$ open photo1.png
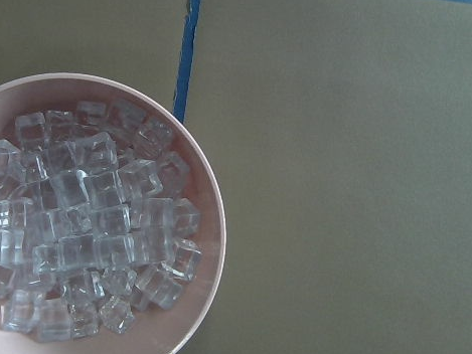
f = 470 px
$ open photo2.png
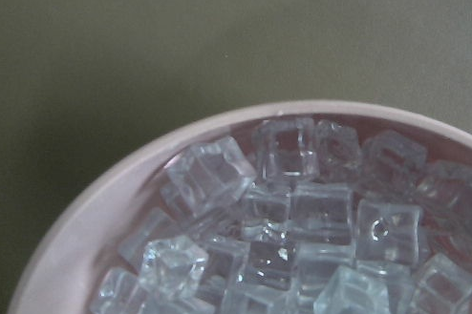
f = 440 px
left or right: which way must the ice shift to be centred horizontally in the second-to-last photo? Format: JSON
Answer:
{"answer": "right"}
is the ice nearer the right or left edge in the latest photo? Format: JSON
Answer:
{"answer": "right"}
